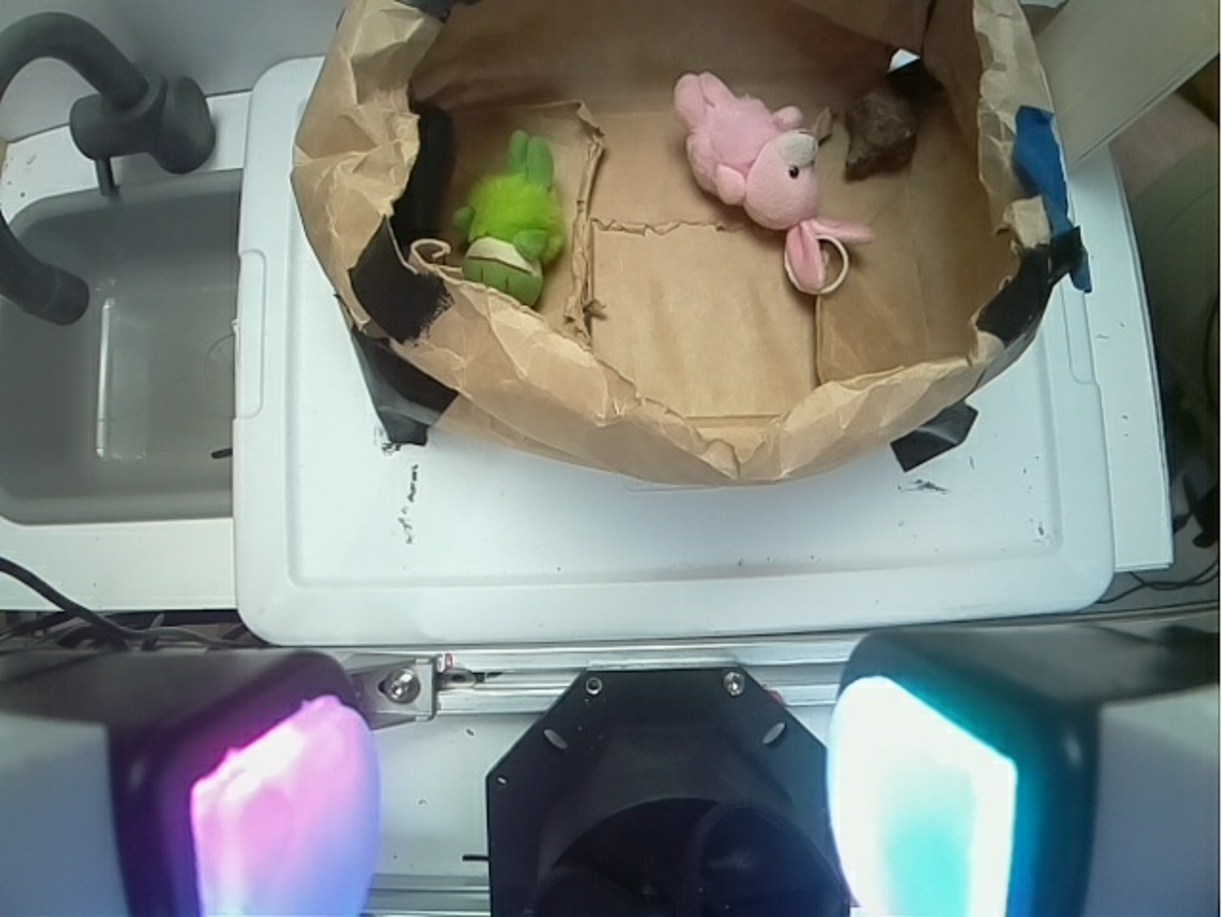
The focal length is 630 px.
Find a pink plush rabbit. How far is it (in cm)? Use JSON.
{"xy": [749, 151], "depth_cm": 26.3}
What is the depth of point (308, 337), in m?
0.298
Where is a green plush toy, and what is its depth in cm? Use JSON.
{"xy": [510, 220], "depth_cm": 26.0}
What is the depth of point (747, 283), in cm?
28.6
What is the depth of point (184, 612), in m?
0.300
